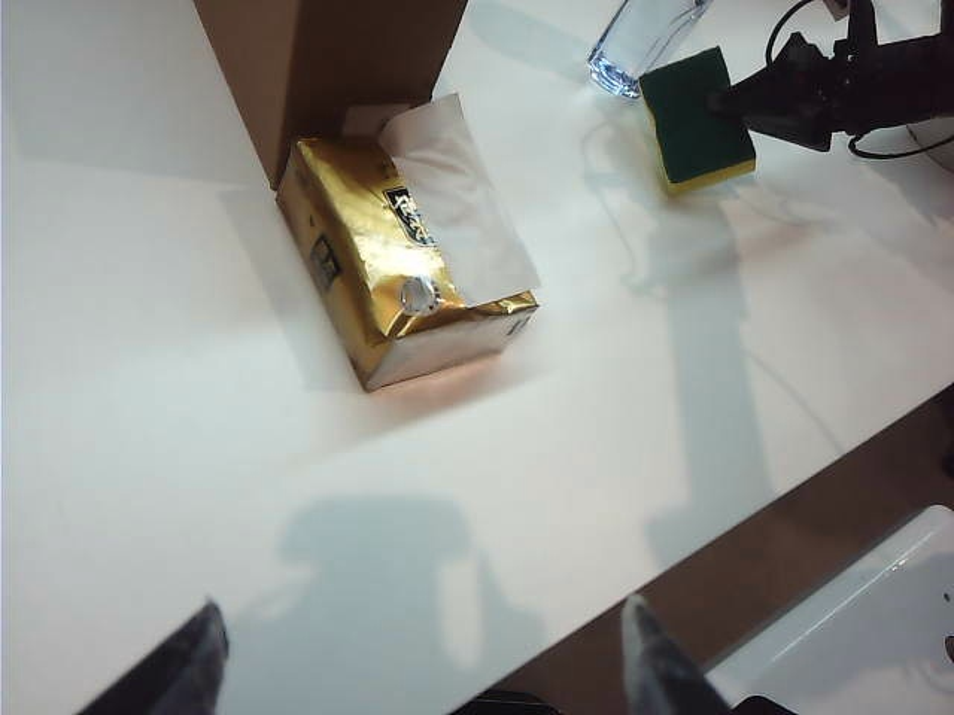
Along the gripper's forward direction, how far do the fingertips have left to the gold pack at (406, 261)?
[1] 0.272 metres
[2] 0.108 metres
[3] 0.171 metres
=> 1
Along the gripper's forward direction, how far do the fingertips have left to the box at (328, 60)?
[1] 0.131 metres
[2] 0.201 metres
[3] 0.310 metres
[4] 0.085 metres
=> 3
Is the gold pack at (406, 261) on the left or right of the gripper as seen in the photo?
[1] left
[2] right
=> 1
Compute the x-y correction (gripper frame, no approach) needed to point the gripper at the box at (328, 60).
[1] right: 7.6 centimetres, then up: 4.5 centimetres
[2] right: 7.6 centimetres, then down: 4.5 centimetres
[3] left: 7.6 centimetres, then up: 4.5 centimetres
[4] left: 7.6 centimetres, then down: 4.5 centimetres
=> 3
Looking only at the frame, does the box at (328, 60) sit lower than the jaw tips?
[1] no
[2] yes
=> 1
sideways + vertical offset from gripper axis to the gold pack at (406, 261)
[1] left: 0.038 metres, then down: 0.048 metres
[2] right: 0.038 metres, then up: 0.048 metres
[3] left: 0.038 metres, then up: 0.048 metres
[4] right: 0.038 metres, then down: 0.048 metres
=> 1
